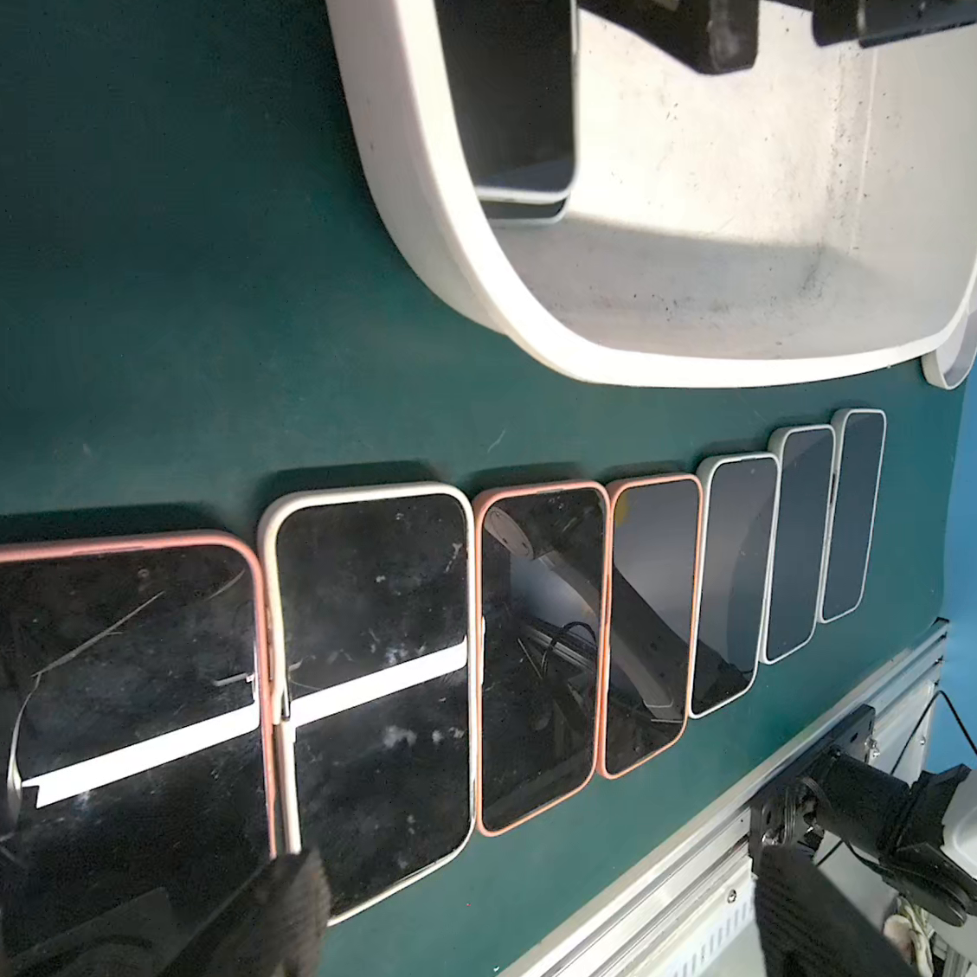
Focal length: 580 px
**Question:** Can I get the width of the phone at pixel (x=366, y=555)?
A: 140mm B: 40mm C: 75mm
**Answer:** C

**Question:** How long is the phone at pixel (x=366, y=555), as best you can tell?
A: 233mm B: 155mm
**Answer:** B

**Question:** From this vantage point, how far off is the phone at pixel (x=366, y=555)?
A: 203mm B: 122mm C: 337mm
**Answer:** A

